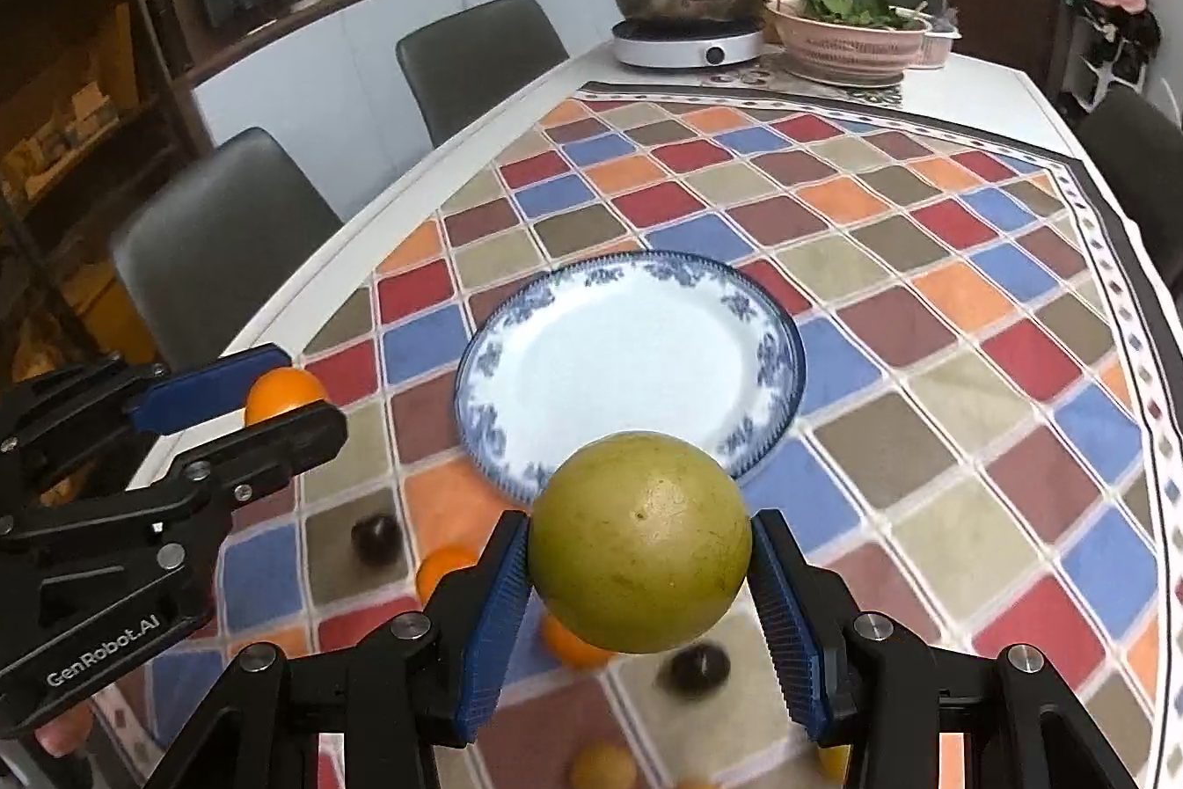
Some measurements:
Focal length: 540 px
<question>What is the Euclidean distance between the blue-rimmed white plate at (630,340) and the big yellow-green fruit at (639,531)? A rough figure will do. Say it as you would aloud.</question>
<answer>Two hundred seventy millimetres</answer>
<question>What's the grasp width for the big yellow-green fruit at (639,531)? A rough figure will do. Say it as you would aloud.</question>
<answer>Forty-two millimetres</answer>
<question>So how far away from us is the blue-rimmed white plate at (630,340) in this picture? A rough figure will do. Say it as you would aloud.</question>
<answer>Three hundred fifty-six millimetres</answer>
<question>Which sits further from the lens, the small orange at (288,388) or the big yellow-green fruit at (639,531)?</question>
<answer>The small orange</answer>
